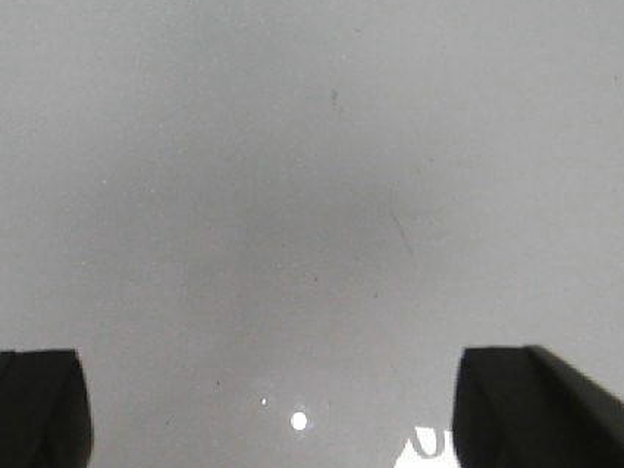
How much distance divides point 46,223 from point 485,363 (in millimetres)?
238

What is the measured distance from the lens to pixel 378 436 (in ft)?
0.945

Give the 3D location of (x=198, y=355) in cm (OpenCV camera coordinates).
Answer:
(-4.6, 4.9, 29.3)

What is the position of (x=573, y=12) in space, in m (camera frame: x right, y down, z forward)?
(0.103, -0.088, 0.296)

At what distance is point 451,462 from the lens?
28.6cm

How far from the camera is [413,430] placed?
0.288m

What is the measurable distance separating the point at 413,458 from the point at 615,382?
8.1 cm

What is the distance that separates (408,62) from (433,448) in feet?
0.501

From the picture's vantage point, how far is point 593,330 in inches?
11.35

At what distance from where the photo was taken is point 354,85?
0.975ft

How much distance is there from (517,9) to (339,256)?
4.80 inches

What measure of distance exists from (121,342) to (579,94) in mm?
208

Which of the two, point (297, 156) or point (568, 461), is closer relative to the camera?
point (568, 461)

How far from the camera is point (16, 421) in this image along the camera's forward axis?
0.087 m

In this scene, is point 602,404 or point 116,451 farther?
point 116,451

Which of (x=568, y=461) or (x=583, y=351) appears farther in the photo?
(x=583, y=351)

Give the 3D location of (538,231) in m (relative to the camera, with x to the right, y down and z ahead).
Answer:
(0.088, -0.001, 0.291)

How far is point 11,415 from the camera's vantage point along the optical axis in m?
0.088

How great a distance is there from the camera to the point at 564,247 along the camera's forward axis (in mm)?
291

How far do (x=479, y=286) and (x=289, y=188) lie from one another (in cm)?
8.4

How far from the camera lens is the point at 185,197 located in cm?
29.7
